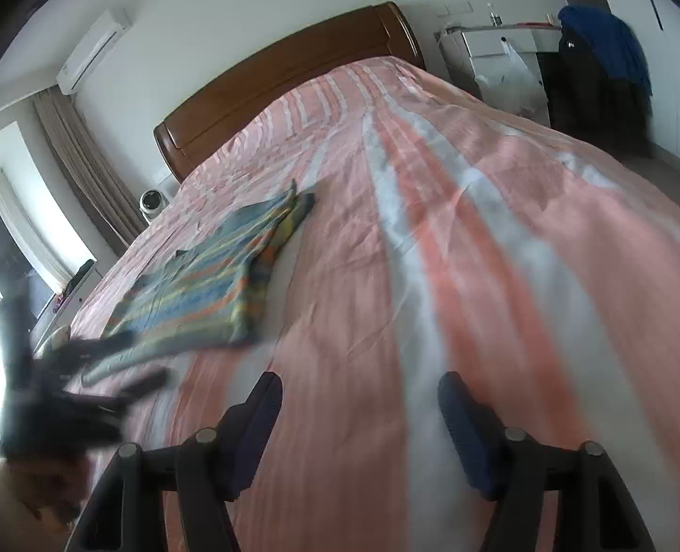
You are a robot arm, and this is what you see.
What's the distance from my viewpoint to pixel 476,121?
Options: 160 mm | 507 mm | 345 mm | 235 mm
345 mm

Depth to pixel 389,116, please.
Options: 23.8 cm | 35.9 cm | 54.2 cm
54.2 cm

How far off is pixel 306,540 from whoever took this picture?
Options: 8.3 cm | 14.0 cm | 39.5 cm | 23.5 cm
8.3 cm

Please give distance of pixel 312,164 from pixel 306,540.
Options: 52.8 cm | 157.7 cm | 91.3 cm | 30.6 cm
52.8 cm

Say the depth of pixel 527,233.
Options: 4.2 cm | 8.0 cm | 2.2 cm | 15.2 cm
15.2 cm

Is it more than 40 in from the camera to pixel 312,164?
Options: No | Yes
No

